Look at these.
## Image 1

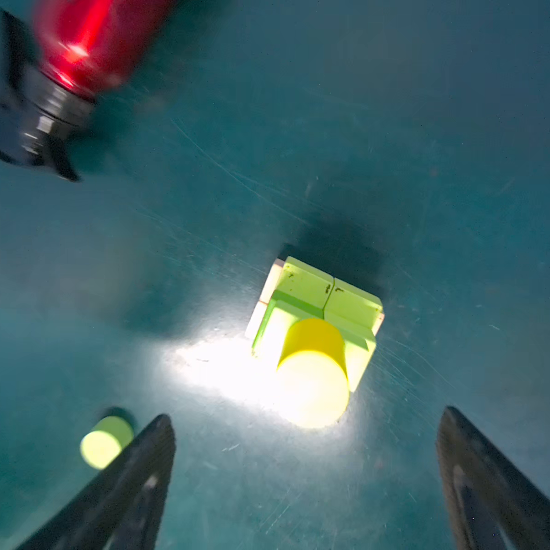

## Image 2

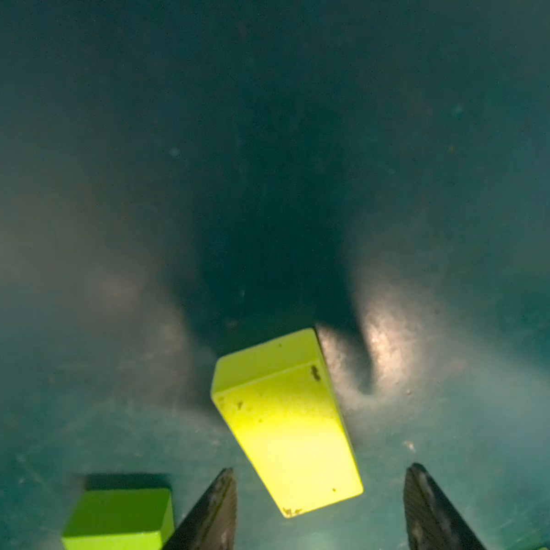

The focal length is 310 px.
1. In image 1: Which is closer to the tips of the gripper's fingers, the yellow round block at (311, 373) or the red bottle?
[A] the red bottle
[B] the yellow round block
[B] the yellow round block
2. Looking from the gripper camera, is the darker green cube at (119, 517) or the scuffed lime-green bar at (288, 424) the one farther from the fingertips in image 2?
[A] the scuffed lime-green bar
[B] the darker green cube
[B] the darker green cube
